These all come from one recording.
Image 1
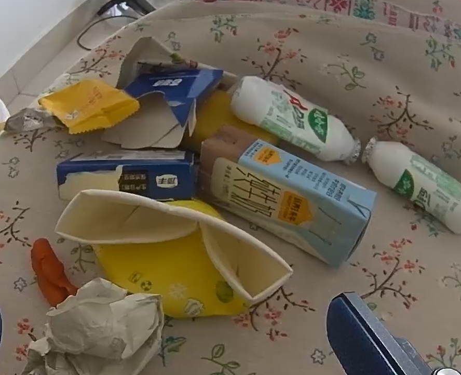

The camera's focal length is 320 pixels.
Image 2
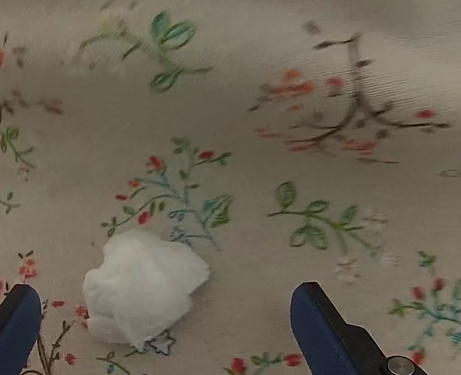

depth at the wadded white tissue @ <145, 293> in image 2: 11.1 cm
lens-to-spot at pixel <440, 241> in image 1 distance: 26.7 cm
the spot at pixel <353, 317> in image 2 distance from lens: 11.5 cm
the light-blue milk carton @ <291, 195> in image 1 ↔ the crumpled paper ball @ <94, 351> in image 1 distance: 14.4 cm
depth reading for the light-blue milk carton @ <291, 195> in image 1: 22.6 cm
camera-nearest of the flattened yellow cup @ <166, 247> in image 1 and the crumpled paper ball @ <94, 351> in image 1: the crumpled paper ball
